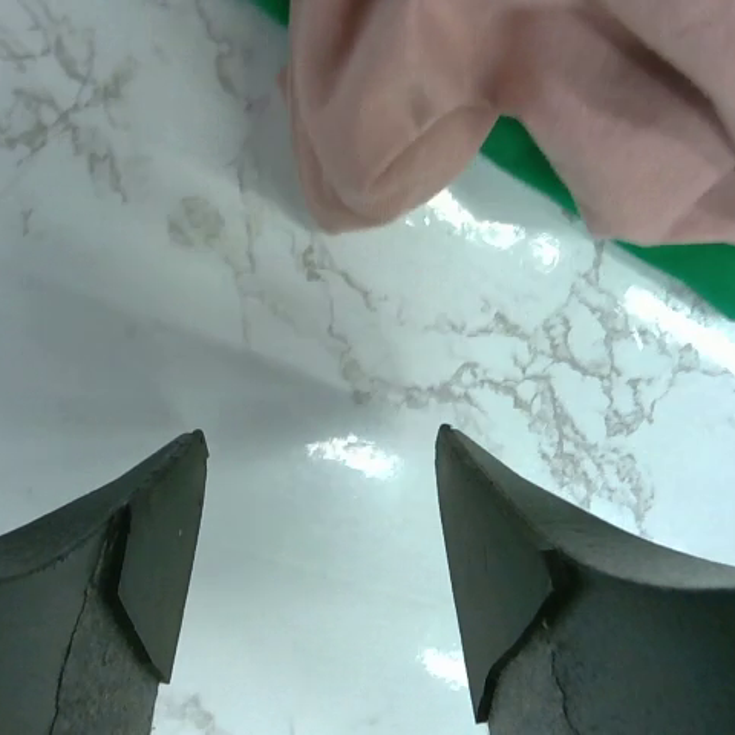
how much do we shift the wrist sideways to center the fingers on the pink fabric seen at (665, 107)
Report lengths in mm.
Maybe 65 millimetres right.
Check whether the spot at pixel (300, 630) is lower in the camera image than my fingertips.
Yes.
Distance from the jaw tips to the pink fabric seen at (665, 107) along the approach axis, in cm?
Roughly 2.6 centimetres.
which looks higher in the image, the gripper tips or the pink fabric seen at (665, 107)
The pink fabric seen at (665, 107) is higher in the image.
